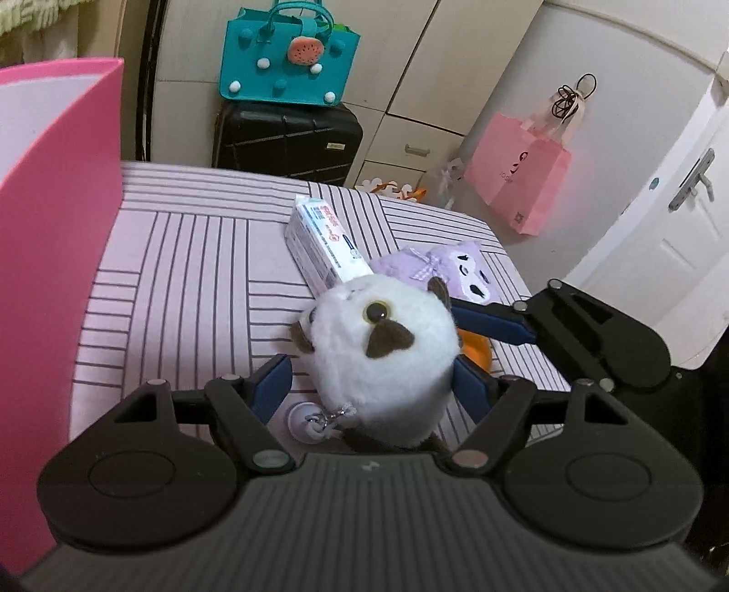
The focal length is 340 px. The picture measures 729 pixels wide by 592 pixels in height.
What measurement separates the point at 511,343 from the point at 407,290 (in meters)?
0.06

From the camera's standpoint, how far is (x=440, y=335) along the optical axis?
14.1cm

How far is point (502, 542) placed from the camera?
35 mm

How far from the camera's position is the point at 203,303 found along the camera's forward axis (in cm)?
18.5

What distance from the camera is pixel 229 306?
19.2 cm

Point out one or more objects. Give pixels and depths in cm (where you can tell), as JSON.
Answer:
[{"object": "white carton", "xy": [326, 246], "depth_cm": 19.6}, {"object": "striped table", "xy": [182, 273], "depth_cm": 19.1}, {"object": "orange ball", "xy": [479, 351], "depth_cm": 20.1}, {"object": "white plush", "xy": [385, 351], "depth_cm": 13.4}, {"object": "keyring", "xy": [315, 419]}, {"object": "black suitcase", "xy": [287, 141], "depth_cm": 73.1}]

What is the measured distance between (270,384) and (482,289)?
17.2 cm

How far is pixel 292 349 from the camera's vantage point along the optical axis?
191 mm

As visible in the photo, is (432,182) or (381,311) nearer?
(381,311)

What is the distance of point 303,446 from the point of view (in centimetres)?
15.5

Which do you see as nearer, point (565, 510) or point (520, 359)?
point (565, 510)

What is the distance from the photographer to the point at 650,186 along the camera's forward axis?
0.57 m

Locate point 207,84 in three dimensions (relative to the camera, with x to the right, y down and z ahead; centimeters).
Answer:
(-43.1, -53.0, 72.9)

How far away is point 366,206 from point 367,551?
30.2 cm

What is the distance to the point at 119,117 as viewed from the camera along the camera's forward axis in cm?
15.5

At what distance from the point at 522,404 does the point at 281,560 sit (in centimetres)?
7.6

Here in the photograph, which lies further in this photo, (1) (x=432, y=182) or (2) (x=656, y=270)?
(1) (x=432, y=182)

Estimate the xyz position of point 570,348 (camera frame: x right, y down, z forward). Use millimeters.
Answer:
(94, 31, 136)
